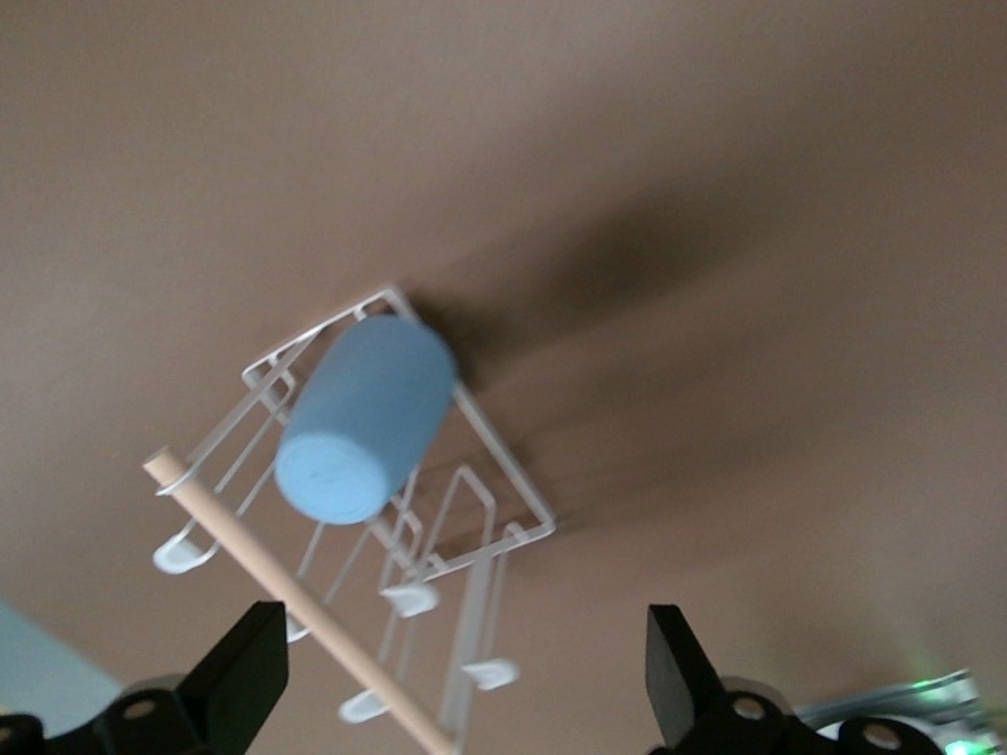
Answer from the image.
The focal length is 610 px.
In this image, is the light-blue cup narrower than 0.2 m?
yes

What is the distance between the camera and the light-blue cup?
~0.285 m

